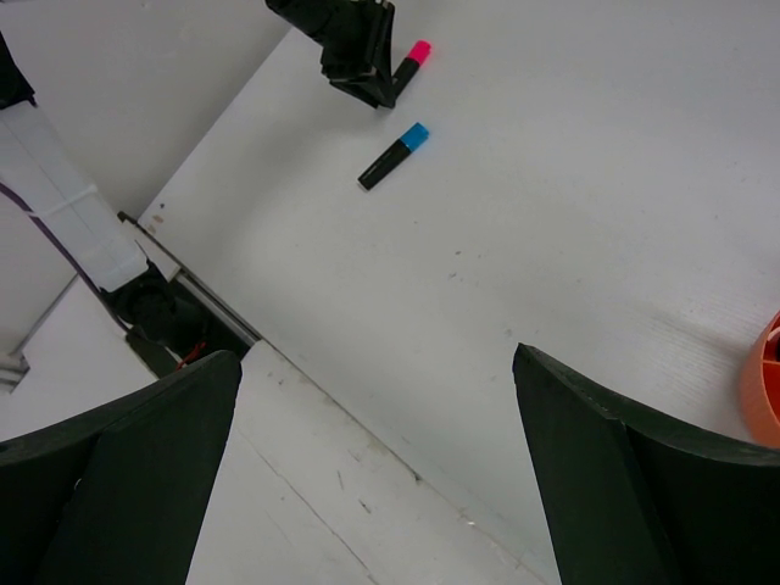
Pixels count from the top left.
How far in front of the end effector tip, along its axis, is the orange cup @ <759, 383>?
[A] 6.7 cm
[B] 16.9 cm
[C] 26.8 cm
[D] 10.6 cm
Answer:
[A] 6.7 cm
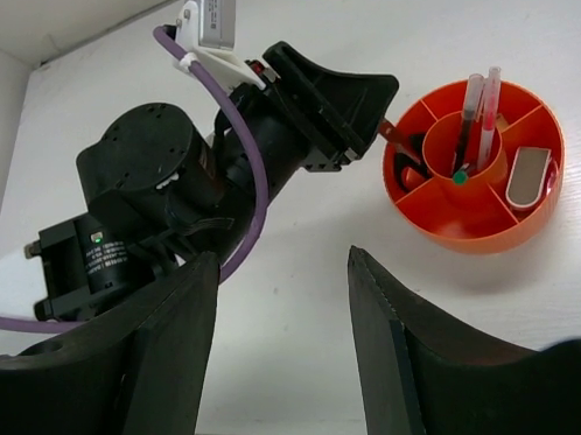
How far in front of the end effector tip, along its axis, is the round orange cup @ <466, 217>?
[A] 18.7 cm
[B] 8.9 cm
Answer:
[A] 18.7 cm
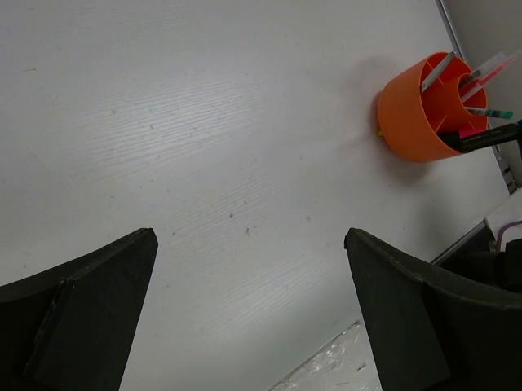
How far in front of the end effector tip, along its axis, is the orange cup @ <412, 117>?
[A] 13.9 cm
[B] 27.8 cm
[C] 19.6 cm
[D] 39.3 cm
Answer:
[B] 27.8 cm
